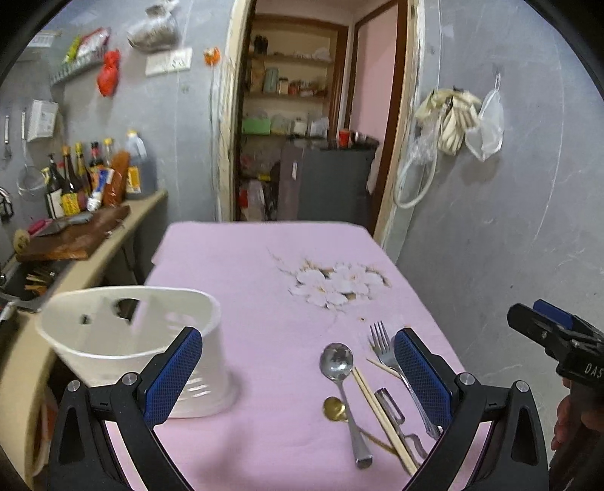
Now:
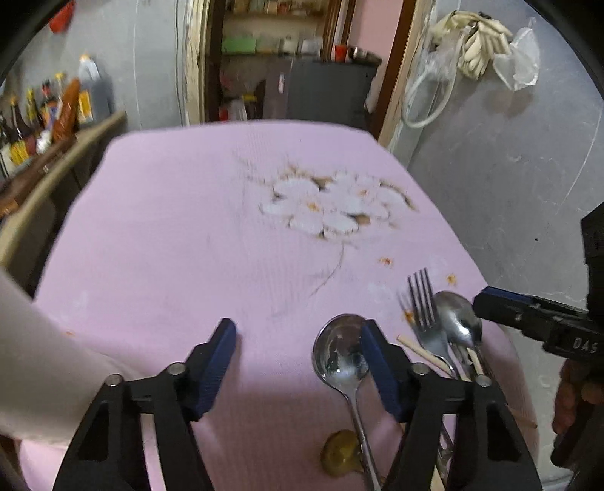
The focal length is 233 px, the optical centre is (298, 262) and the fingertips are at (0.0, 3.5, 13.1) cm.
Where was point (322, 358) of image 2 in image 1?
[325, 364]
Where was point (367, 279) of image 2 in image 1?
[350, 329]
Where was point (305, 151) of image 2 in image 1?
[316, 249]
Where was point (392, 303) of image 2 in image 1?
[364, 341]
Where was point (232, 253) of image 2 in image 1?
[275, 316]
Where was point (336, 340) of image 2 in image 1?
[331, 354]
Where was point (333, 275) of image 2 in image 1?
[330, 327]
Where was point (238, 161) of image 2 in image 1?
[272, 257]
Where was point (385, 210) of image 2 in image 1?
[366, 289]
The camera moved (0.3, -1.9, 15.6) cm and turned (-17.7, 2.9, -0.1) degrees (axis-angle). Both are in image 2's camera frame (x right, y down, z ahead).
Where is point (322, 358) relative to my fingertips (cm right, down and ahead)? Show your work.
Match in image 1: (325, 364)
Lens distortion: too large to triangulate
Estimated depth ~ 12.4 cm
Right of the camera ~ 1.4 cm
Down from the camera ~ 5.5 cm
Offset = (right, down, depth) - fingertips = (1.4, 5.5, 12.4) - (0.0, 3.5, 13.1) = (1.4, 2.0, -0.7) cm
Is that point where the fingertips would close? maybe
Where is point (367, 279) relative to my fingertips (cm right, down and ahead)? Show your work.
Match in image 1: (350, 329)
Lens distortion: small
Corrected for the turn = (350, 329) rotated by (17.7, -2.9, 0.1) degrees = (336, 255)
Shift in x = 336 - 367 = -31 px
Pixels from centre = 336 - 298 = 38 px
Depth = (focal length * move right - pixels from centre * move ahead) / shift = (233 * 0.3 - 38 * 15.6) / (-31) = (69.9 - 592.8) / (-31) = -522.9 / (-31) = 16.9 cm
Right of the camera ~ 5.2 cm
Down from the camera ~ 1.2 cm
Offset = (right, down, depth) - fingertips = (5.2, 1.2, 16.9) - (0.0, 3.5, 13.1) = (5.2, -2.3, 3.8) cm
Is that point where the fingertips would close? no
